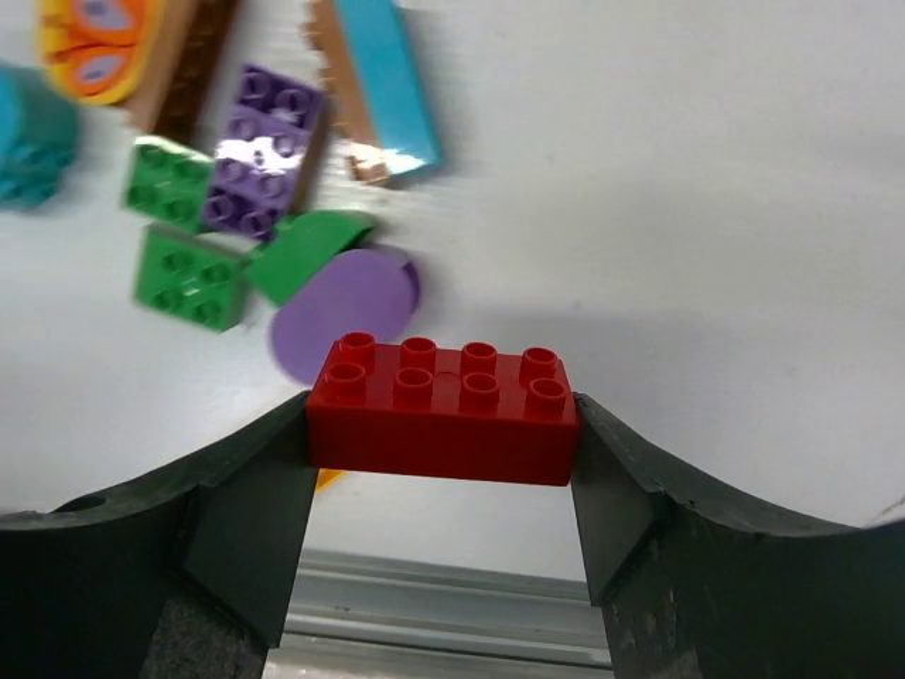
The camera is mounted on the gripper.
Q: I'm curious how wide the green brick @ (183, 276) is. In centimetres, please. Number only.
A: 4.3
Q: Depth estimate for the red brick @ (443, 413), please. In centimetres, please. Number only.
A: 12.5
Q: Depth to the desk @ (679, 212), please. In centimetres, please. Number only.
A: 23.0
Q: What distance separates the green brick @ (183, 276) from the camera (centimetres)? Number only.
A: 22.5
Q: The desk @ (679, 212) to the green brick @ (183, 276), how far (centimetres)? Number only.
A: 20.6
